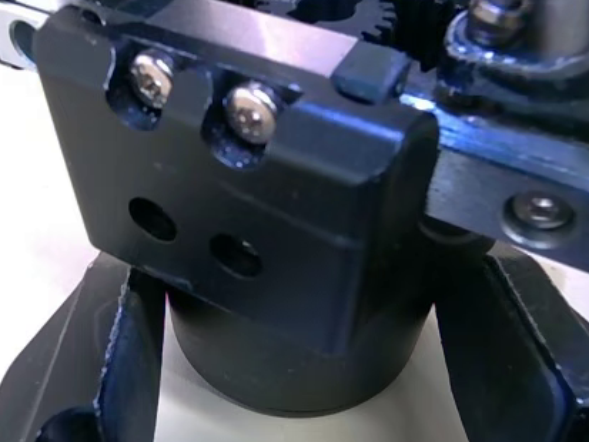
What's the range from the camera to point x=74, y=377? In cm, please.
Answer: 6.0
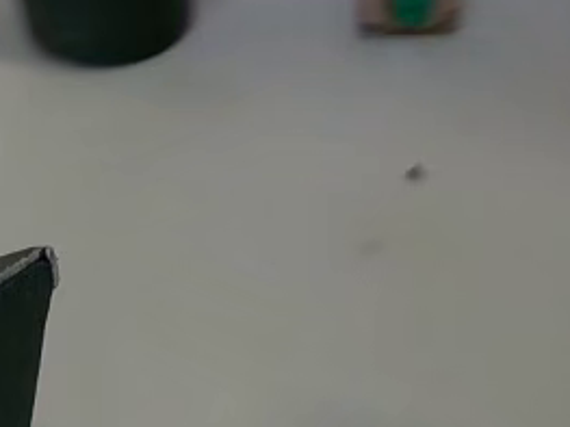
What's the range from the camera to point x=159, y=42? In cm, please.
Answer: 22.7
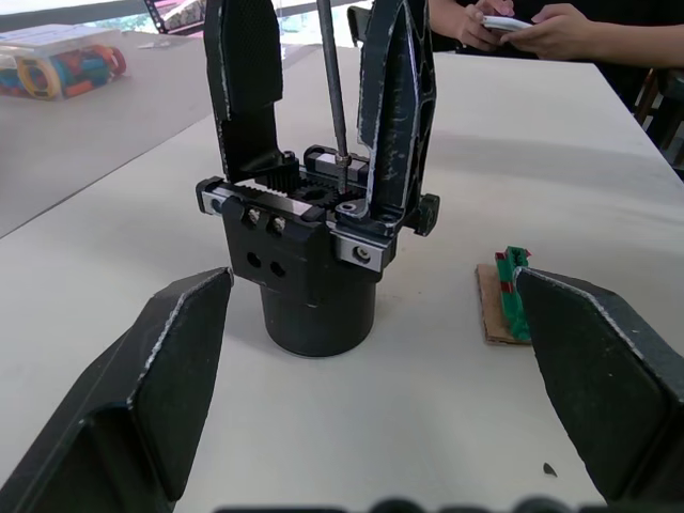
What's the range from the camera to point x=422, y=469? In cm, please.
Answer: 13.0
